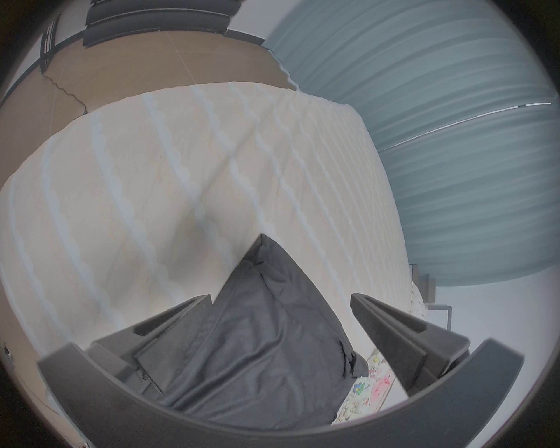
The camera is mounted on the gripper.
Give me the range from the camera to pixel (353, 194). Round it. ~0.43 m
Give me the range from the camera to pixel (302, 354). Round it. ~0.22 m
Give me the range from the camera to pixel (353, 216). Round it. ~0.40 m
